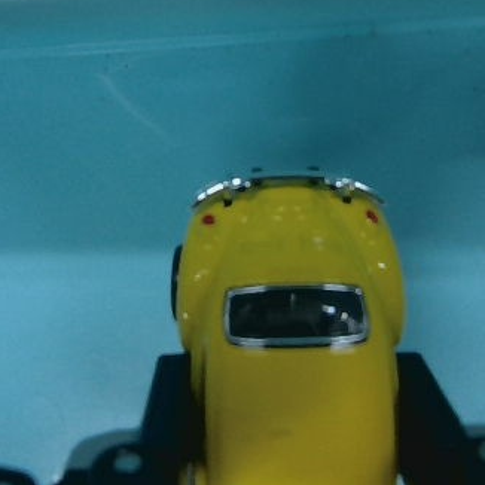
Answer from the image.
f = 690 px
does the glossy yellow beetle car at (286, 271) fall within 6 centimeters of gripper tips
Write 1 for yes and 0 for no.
1
